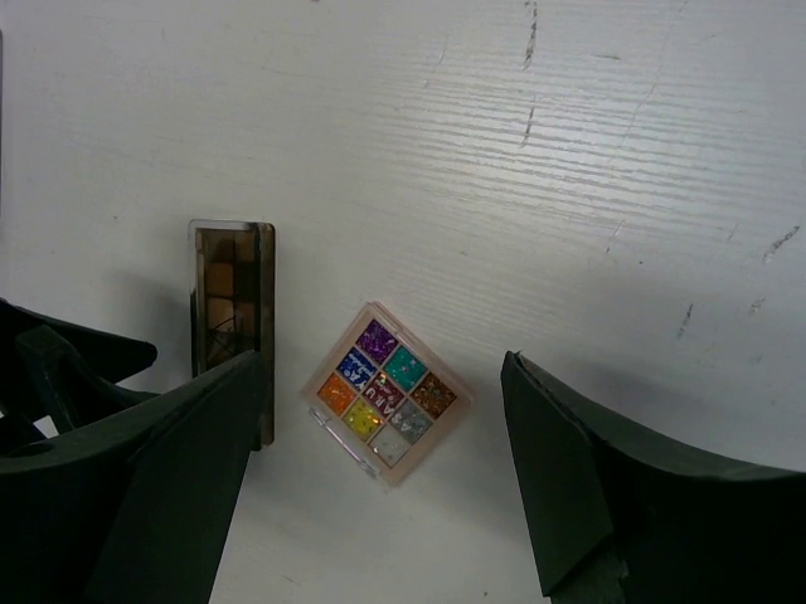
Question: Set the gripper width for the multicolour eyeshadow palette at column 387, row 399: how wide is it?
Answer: Looks like 7.0 centimetres.

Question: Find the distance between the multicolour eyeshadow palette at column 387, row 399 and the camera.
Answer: The depth is 24.8 centimetres.

